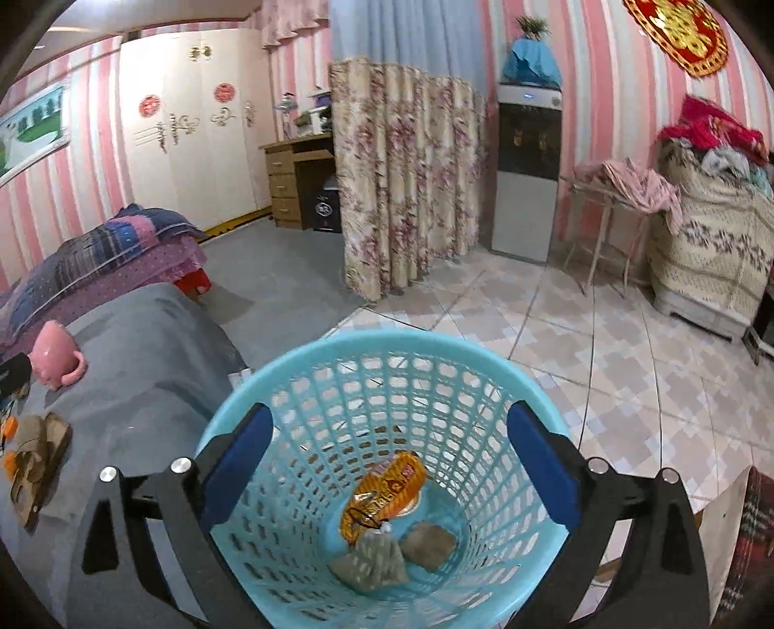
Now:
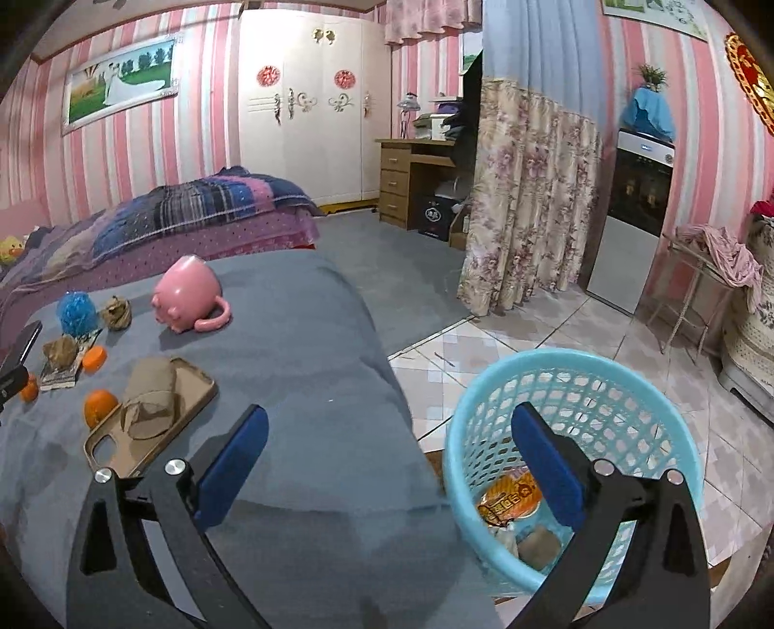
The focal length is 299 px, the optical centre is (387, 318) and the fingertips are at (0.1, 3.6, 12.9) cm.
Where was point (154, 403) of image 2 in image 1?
[32, 451]
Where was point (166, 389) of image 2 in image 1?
[35, 438]
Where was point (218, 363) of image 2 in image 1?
[73, 409]
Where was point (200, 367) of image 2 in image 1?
[62, 416]
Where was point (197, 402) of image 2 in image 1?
[58, 445]
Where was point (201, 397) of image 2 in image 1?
[61, 440]
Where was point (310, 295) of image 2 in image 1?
[142, 329]
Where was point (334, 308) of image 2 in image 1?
[154, 338]
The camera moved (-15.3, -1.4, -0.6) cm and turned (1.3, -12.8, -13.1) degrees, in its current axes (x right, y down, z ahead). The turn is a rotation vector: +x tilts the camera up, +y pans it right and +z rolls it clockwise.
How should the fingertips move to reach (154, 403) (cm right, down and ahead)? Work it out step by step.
Same point in image 1: (32, 451)
Lens distortion: too large to triangulate
Estimated depth ≈ 16.5 cm
Right of the camera ≈ -17.4 cm
Down from the camera ≈ 6.3 cm
Offset = (right, down, depth) − fingertips = (-17.4, 6.3, 16.5) − (0.1, 3.6, 12.9) = (-17.5, 2.7, 3.6) cm
Is that point where the fingertips would close? no
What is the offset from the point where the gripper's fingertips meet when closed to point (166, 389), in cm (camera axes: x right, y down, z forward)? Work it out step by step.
Same point in image 1: (35, 438)
Lens distortion: too large to triangulate
Estimated depth ≈ 18.2 cm
Right of the camera ≈ -17.4 cm
Down from the camera ≈ 5.6 cm
Offset = (right, down, depth) − fingertips = (-17.4, 5.6, 18.2) − (0.1, 3.6, 12.9) = (-17.5, 2.0, 5.3) cm
Is that point where the fingertips would close? no
